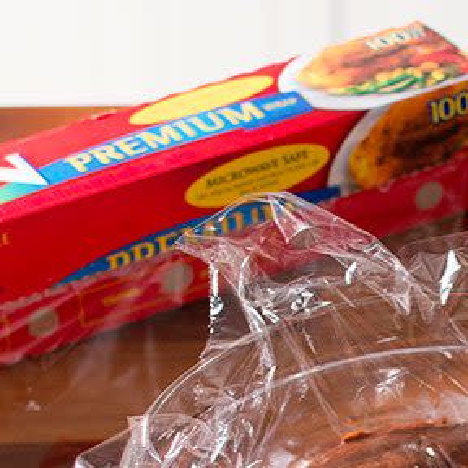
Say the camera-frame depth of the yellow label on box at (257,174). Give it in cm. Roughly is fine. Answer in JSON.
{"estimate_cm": 103}
